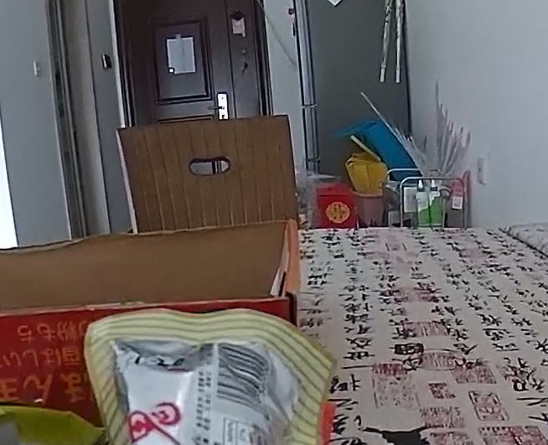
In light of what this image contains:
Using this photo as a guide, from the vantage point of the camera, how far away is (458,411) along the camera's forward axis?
1.073 feet

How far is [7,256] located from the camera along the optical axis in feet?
1.775

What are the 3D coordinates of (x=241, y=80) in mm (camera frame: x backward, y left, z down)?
(-5028, 241, -1178)

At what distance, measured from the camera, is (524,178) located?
1.673 metres

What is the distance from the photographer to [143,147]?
4.624ft

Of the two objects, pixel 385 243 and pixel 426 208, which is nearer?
pixel 385 243

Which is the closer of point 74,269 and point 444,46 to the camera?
point 74,269

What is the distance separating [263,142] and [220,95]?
3691 millimetres

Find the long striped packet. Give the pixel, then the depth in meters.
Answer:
[205,442], 0.126 meters

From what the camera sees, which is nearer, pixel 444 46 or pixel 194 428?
pixel 194 428

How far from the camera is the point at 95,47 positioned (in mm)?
4489

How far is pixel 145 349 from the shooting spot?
0.156 metres

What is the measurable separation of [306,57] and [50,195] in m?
1.620

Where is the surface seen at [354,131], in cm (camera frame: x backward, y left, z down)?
(-300.6, -38.6, -44.9)

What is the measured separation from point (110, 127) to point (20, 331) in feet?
15.114

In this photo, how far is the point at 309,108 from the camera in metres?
3.346

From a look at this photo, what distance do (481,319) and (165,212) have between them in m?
1.011

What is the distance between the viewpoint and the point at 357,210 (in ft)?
7.377
